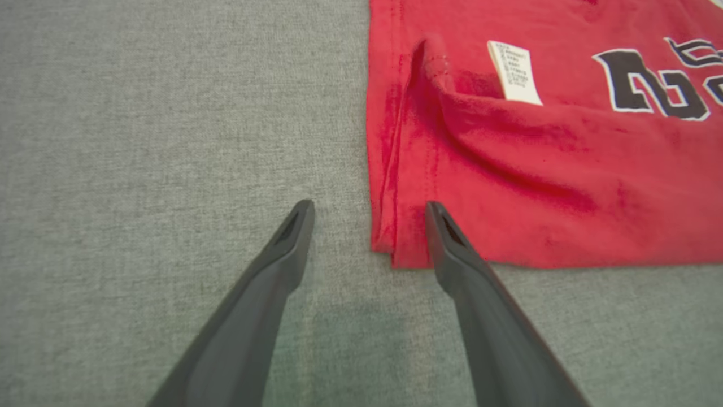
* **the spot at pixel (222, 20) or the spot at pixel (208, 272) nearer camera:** the spot at pixel (208, 272)
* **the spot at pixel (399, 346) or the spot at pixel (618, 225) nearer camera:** the spot at pixel (399, 346)
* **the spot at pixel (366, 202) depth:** 114 mm
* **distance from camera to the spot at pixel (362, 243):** 109 mm
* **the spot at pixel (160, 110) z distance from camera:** 117 mm
